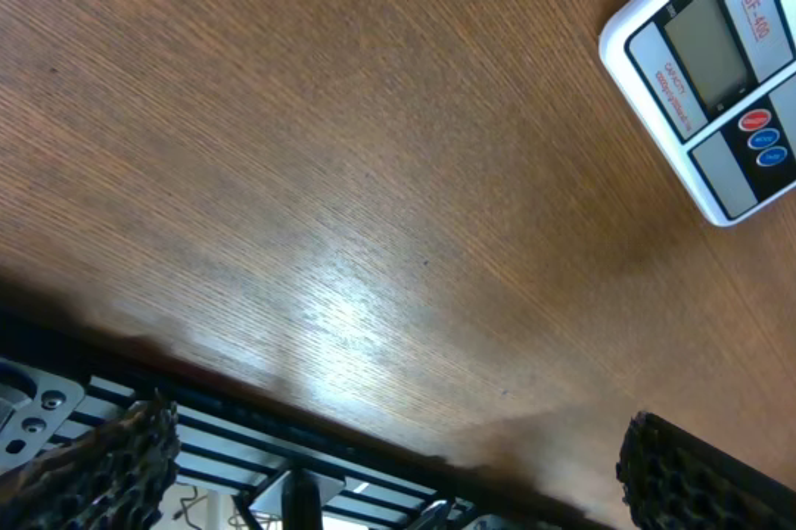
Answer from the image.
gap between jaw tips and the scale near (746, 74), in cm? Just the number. 22.7
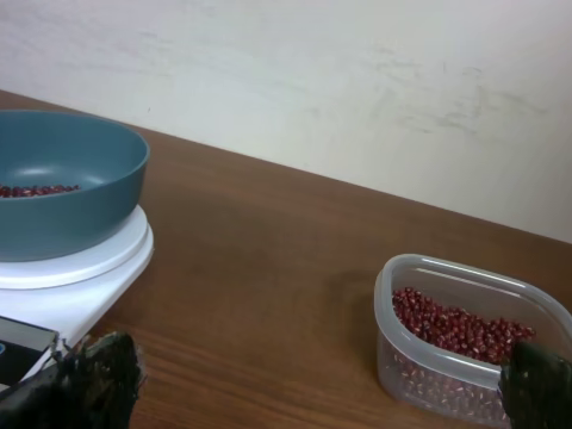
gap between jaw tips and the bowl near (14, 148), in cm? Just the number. 38.8
